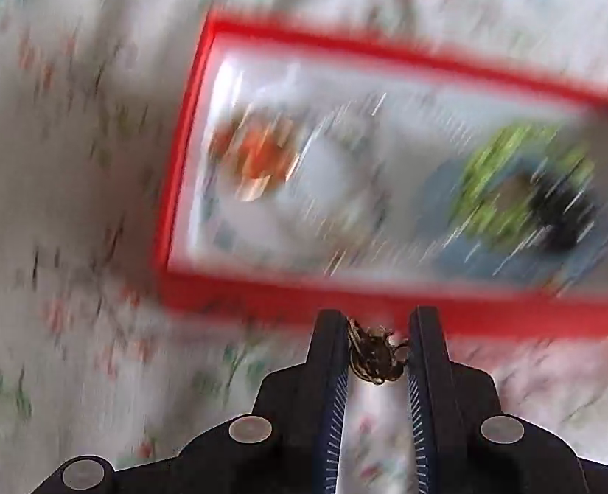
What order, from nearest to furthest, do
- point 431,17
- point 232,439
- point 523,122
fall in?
point 232,439 → point 523,122 → point 431,17

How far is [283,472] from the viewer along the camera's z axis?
0.078 meters

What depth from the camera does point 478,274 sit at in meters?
0.158

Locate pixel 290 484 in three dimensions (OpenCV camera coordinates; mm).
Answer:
(-3, 37, 77)

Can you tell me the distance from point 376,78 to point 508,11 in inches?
6.30

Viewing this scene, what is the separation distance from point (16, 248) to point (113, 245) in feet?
0.121

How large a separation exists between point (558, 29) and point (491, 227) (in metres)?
0.194

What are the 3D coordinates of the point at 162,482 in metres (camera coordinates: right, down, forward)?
(-0.024, 0.038, 0.078)

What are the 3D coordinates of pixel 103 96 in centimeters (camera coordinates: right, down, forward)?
(-8.3, -5.8, 20.2)

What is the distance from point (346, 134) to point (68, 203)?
0.342 ft

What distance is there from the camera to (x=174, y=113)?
0.208m

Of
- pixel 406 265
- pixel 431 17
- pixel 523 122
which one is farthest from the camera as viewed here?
pixel 431 17

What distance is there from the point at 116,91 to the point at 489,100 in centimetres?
14.9

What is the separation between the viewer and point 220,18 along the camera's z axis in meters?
0.156

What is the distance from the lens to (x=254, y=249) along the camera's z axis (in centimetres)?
14.5

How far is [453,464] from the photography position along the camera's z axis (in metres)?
0.076

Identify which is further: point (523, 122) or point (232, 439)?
point (523, 122)

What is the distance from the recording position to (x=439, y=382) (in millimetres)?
93

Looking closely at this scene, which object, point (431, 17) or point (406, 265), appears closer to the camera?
point (406, 265)

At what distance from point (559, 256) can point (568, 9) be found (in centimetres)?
23.2

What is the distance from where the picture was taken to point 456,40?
0.796 ft

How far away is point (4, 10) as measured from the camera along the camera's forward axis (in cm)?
20.3

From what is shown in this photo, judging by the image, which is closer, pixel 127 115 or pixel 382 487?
pixel 382 487
